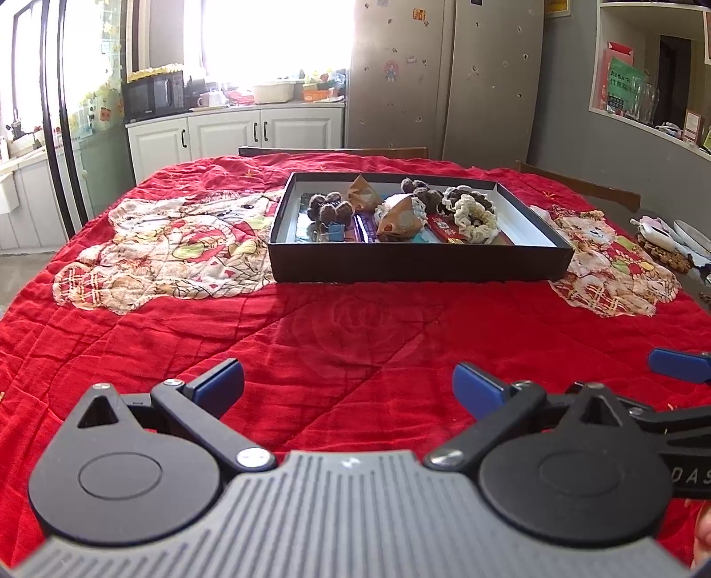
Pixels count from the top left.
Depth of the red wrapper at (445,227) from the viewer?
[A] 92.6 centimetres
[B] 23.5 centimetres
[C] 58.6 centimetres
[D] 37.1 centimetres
D
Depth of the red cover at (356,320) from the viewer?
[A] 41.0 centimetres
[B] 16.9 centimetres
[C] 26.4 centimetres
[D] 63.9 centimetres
C
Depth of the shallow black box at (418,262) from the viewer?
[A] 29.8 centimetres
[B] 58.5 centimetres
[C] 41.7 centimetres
A
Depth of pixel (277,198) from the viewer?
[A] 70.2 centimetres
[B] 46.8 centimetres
B
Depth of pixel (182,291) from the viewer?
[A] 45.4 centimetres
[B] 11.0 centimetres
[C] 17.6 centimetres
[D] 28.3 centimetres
D
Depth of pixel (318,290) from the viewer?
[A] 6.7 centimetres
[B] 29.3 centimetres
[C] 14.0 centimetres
B
